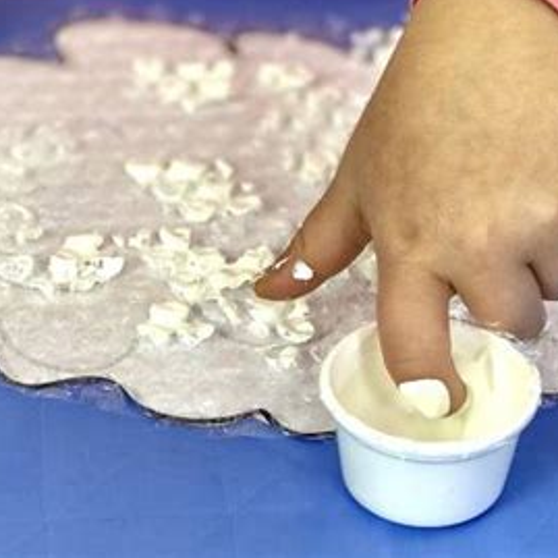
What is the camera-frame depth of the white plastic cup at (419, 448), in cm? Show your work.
Opposite edges: (319, 393), (542, 393)
Actual span across the view ≈ 6.1 cm
Span in pixels = 542 - 319 = 223 px
Focal length ≈ 1600 px
Depth = focal length · actual span / span in pixels = 1600 · 6.1 / 223 = 43.8 cm
